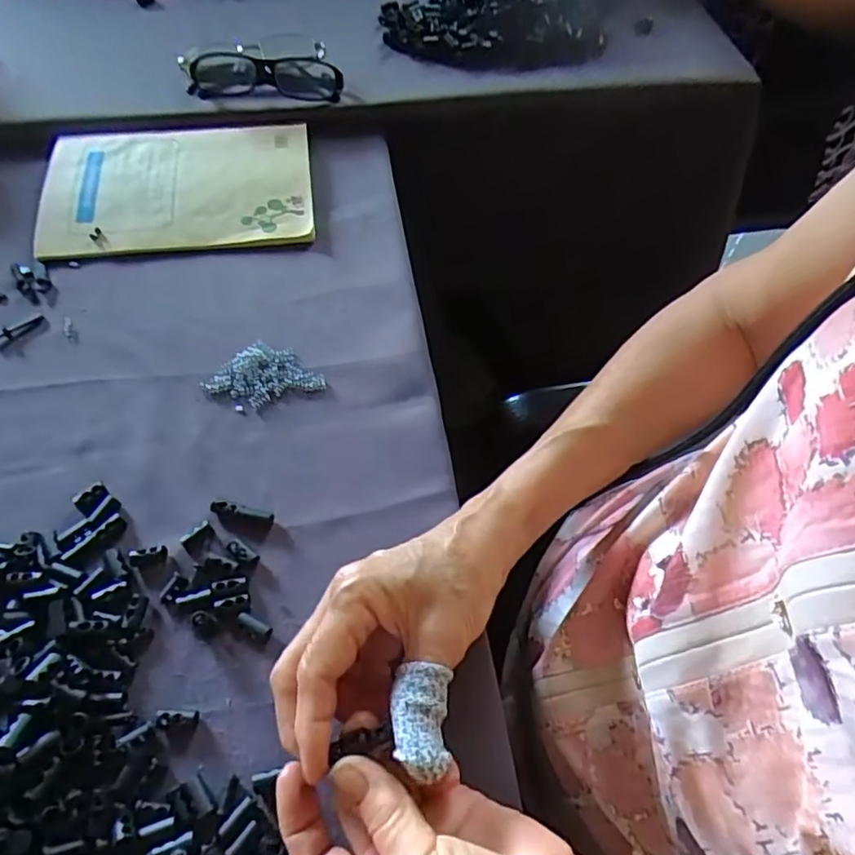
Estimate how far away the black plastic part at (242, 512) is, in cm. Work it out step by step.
Edges: (209, 506), (274, 517)
Real span ≈ 3.8 cm
Span in pixels = √((274 - 209)² + (517 - 506)²) = 66 px
Focal length ≈ 610 px
Depth = focal length · real span / span in pixels = 610 · 3.8 / 66 = 35.1 cm
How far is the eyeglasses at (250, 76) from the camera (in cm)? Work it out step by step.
Edges: (188, 74), (343, 79)
Real span ≈ 13.5 cm
Span in pixels = √((343 - 188)² + (79 - 74)²) = 155 px
Depth = focal length · real span / span in pixels = 610 · 13.5 / 155 = 53.1 cm
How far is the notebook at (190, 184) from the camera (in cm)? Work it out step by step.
Edges: (39, 200), (311, 180)
Real span ≈ 22.3 cm
Span in pixels = √((311 - 39)² + (200 - 180)²) = 273 px
Depth = focal length · real span / span in pixels = 610 · 22.3 / 273 = 49.8 cm
